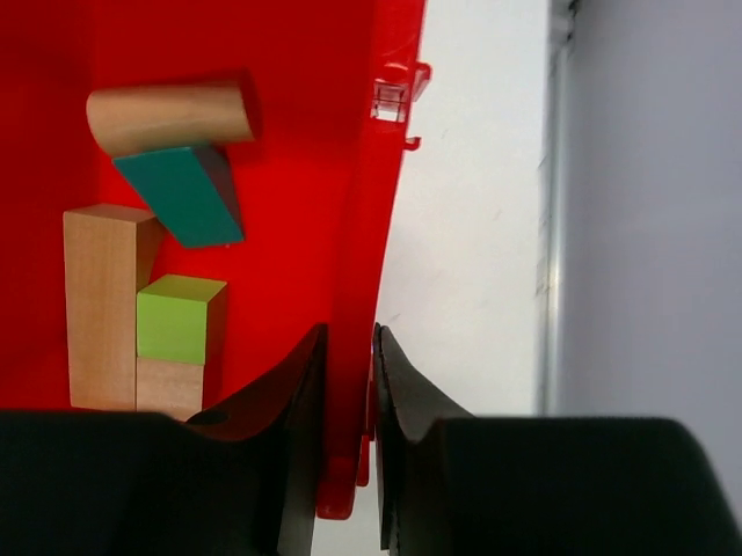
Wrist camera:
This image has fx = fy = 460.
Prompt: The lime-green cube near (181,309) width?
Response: About 3.2 cm.

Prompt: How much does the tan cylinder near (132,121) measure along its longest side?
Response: About 5.0 cm.

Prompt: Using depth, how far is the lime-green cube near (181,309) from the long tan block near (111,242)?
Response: About 3.4 cm.

